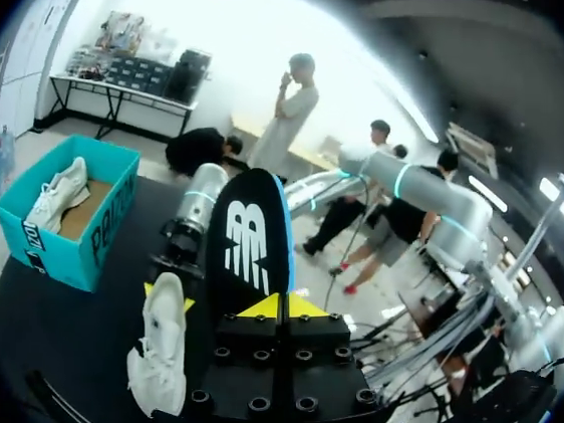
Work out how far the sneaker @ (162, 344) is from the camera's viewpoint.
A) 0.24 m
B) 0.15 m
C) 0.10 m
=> A
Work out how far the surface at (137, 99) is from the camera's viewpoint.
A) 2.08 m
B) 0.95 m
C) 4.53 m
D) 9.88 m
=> A
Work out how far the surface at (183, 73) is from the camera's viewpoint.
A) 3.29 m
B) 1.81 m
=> B
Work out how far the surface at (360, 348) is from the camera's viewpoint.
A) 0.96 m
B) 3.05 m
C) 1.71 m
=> A
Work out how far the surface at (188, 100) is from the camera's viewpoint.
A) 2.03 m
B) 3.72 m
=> A
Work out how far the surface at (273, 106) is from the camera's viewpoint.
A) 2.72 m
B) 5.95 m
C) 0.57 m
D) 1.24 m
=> A
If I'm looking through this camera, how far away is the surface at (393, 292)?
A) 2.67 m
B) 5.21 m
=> A
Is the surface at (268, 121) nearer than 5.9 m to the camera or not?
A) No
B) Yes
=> B
